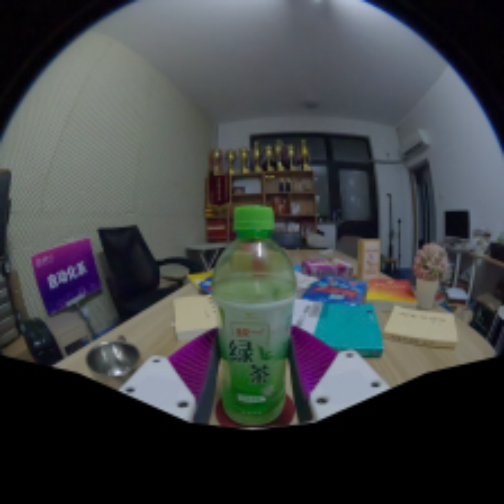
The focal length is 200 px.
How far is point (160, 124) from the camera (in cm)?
178.3
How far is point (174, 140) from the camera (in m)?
2.13
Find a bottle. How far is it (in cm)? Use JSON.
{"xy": [253, 316], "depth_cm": 10.4}
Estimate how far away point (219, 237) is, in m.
3.42
